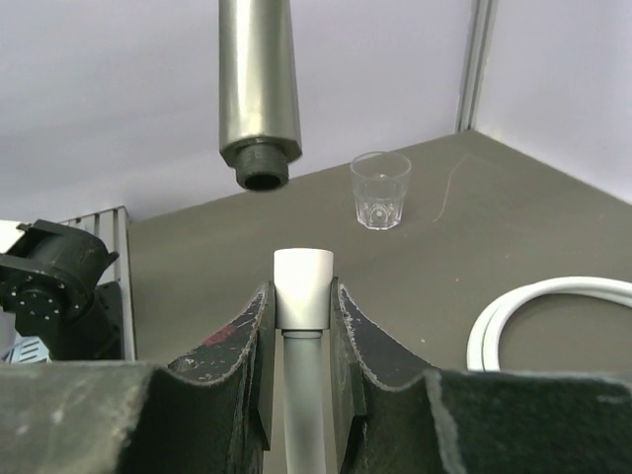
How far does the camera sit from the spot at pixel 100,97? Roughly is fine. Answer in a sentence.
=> From the viewpoint of this photo, the spot at pixel 100,97 is 57 centimetres away.
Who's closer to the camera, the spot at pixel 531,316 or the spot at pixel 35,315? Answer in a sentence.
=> Between the spot at pixel 531,316 and the spot at pixel 35,315, the lens is nearest to the spot at pixel 35,315.
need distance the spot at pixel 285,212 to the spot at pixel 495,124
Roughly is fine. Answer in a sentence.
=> Taking depth into account, the spot at pixel 285,212 and the spot at pixel 495,124 are 50 centimetres apart.
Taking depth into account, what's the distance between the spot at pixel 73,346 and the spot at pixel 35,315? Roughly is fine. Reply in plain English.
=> Straight-line distance, the spot at pixel 73,346 to the spot at pixel 35,315: 6 centimetres.
